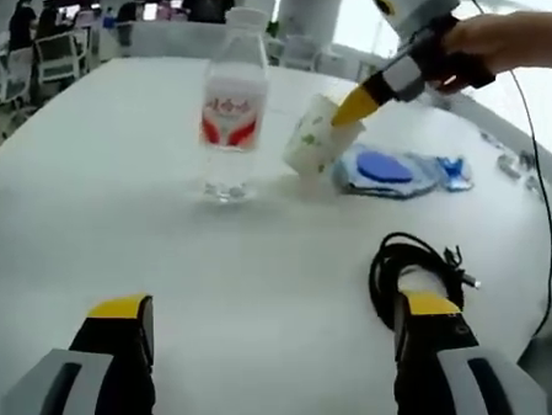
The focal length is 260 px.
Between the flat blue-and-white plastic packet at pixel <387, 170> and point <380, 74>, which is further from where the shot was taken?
flat blue-and-white plastic packet at pixel <387, 170>

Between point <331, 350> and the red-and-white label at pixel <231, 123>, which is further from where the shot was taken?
red-and-white label at pixel <231, 123>

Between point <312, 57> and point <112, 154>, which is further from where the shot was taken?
point <312, 57>

